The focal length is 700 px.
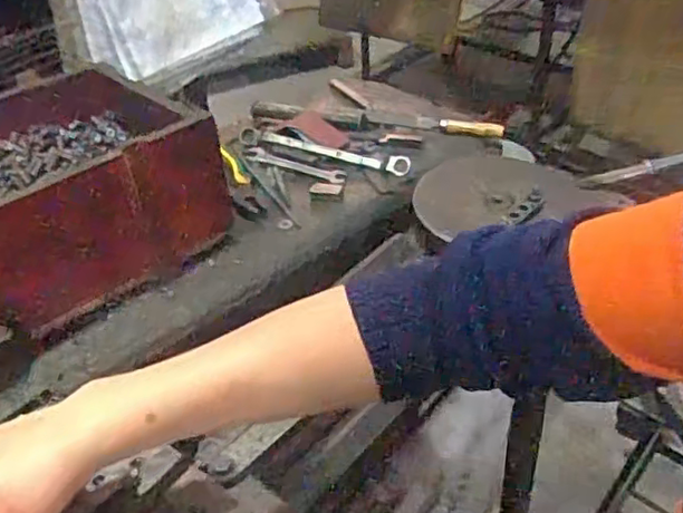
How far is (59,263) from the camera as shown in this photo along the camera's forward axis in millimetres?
737

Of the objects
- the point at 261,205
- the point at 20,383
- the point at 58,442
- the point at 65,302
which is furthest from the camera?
the point at 261,205

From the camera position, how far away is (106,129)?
2.715 ft

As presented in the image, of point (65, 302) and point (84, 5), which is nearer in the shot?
point (65, 302)

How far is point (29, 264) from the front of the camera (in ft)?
2.370

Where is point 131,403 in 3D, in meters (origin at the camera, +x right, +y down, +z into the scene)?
(-0.115, 0.080, 0.380)

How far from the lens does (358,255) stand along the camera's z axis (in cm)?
81.7

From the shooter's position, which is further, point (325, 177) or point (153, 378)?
point (325, 177)

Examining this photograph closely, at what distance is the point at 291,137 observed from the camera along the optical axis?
95.5 cm

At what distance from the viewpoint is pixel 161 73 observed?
96.0 cm

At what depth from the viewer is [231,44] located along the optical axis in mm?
1017

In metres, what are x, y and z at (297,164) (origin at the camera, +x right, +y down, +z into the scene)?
(-0.059, -0.123, 0.929)

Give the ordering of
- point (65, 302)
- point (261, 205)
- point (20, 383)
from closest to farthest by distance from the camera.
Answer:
point (20, 383)
point (65, 302)
point (261, 205)

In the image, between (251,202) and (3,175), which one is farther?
(251,202)

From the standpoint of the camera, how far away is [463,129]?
95.3cm

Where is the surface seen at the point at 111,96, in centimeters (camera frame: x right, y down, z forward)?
(-27.9, -19.4, 84.4)

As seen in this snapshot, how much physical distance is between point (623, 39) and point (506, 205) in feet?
1.193

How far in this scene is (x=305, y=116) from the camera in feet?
3.265

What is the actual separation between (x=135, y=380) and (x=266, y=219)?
45.8cm

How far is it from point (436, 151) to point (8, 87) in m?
0.527

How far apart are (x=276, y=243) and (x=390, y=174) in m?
0.180

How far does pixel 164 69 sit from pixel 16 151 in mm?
267

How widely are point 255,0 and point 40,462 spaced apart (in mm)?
818
